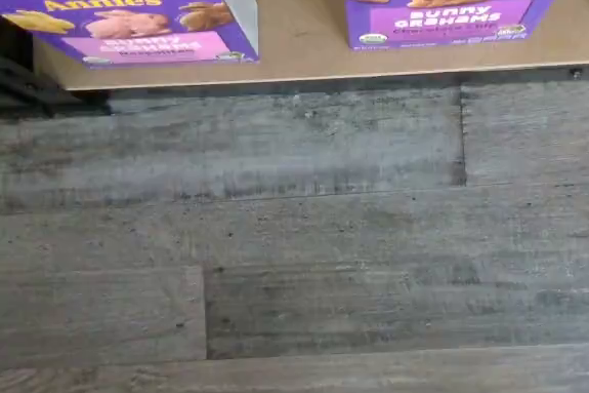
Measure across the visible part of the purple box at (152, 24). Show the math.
True span: about 16.1 cm
Edges: (17, 24), (256, 24)
Span in the image = 256 - 17 = 239 px
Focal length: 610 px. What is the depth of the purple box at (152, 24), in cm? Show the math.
Distance from the camera = focal length * true span / span in the image = 610 * 16.1 / 239 = 41.1 cm
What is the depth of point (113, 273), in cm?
56.6
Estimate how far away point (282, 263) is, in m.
0.56
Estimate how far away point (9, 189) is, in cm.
57.6
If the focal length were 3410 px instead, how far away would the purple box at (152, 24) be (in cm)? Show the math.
Distance from the camera = focal length * true span / span in the image = 3410 * 16.1 / 239 = 229.7 cm
